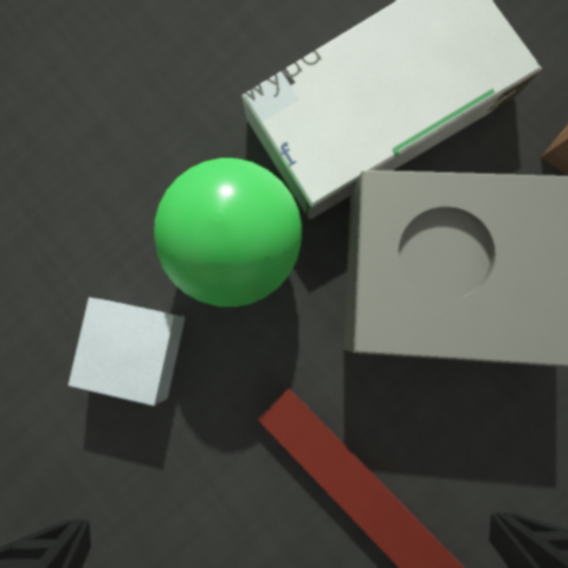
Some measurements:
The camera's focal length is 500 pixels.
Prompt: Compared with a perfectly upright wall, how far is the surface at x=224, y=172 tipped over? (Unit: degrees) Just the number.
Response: 51

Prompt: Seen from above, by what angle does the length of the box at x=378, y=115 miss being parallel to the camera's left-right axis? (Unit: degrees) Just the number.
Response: 31

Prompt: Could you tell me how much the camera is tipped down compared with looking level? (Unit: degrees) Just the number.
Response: 84

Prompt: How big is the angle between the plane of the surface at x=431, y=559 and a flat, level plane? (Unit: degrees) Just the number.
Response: 0

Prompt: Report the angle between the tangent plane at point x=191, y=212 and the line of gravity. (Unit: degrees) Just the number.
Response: 68

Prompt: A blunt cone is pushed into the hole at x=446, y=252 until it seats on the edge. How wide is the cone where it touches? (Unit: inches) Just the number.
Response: 1.0

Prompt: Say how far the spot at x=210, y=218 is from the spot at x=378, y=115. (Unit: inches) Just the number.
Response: 2.5

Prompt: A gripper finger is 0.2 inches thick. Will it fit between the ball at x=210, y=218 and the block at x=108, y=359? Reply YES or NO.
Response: YES.

